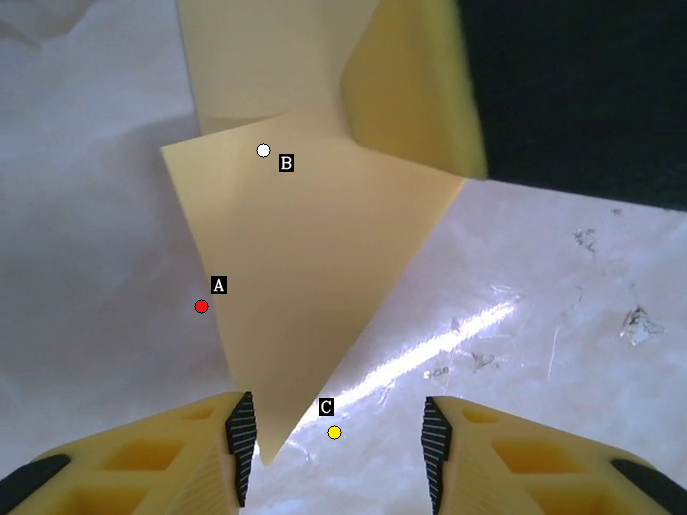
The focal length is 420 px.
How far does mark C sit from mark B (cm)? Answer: Approximately 9.1 centimetres.
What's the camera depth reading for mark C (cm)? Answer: Approximately 13.6 centimetres.
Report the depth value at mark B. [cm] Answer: Approximately 12.4 centimetres.
